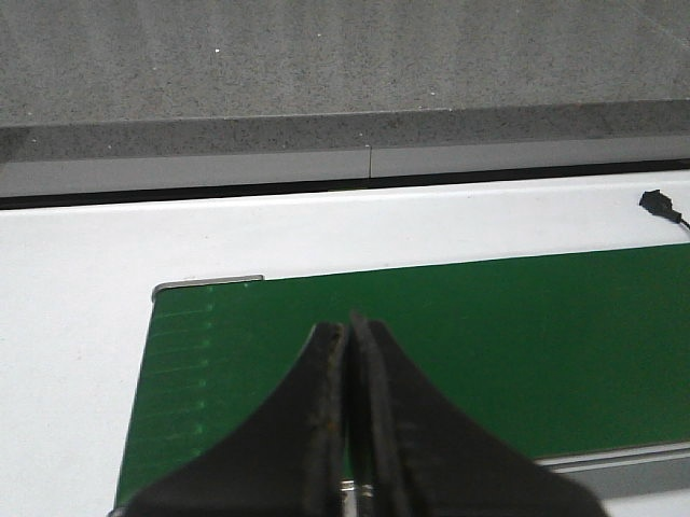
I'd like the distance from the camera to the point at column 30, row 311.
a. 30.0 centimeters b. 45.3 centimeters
b. 45.3 centimeters
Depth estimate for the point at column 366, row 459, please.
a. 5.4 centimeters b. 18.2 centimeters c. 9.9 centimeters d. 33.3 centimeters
c. 9.9 centimeters
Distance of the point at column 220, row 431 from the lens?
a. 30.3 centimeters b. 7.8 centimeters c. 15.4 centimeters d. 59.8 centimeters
a. 30.3 centimeters
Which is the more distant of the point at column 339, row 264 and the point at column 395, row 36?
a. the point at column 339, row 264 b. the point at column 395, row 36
b. the point at column 395, row 36
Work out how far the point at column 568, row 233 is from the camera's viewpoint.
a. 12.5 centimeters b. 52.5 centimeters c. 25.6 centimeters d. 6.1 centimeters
b. 52.5 centimeters
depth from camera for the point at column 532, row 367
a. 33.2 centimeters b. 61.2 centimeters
a. 33.2 centimeters
